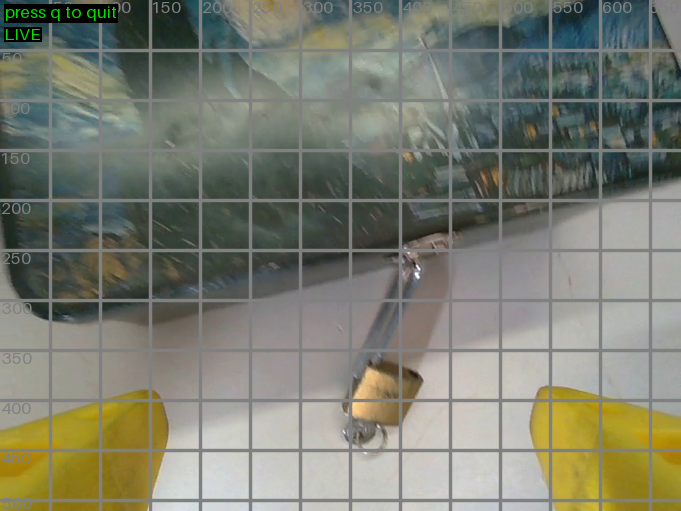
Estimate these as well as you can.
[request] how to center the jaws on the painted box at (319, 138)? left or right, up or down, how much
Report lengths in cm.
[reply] 0.9 to the left; 4.7 up
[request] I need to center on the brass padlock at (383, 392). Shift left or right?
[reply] right
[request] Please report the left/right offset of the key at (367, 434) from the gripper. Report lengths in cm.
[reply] 1.1 to the right
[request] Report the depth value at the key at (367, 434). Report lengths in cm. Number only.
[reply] 19.9
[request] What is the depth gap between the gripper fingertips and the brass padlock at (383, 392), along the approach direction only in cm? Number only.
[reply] 7.2
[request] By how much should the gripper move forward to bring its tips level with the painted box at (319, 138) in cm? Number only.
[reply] 6.8
